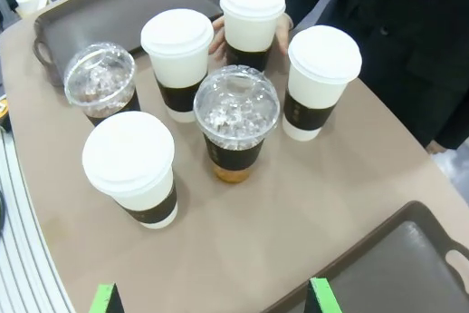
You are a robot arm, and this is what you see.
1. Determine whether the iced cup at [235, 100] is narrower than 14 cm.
yes
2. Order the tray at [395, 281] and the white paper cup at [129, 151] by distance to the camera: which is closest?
the white paper cup
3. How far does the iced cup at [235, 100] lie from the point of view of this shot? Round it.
32 cm
